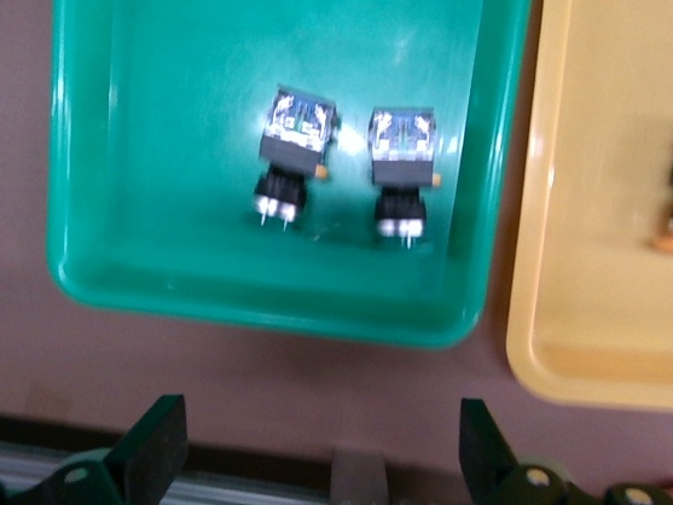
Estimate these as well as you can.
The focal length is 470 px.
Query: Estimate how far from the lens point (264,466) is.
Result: I'd say 31 cm.
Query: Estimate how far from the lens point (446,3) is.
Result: I'd say 26 cm.
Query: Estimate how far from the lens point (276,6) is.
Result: I'd say 27 cm.
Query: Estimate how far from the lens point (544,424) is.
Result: I'd say 30 cm.
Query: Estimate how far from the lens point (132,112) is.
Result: I'd say 28 cm.
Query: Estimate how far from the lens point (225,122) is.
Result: I'd say 28 cm.
